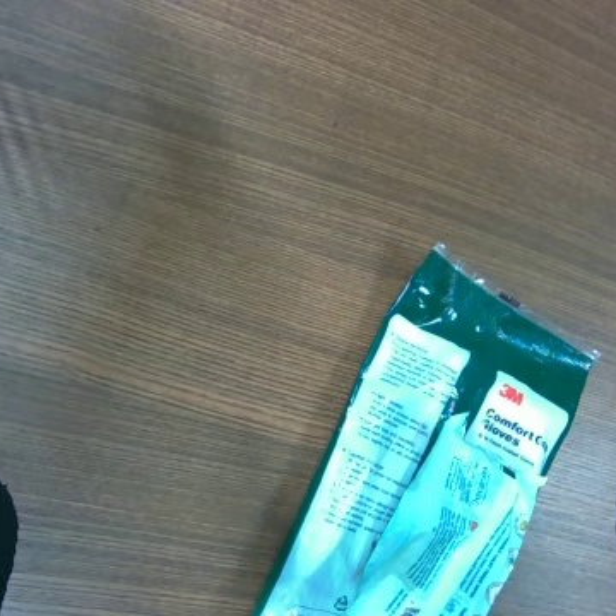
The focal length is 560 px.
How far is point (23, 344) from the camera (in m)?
0.264
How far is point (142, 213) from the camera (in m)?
0.282
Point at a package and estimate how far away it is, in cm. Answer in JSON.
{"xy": [471, 377], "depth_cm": 31.3}
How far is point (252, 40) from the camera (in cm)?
30.4
